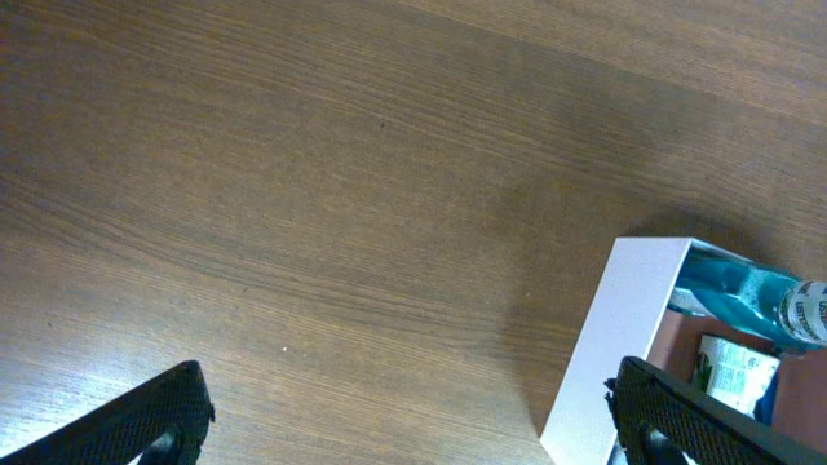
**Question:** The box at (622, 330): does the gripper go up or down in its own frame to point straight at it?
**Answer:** down

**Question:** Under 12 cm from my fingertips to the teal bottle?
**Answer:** no

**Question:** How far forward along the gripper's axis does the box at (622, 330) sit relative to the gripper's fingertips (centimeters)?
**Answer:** 17.2 cm

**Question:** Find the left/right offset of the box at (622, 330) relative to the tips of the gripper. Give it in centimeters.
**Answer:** right: 15.2 cm

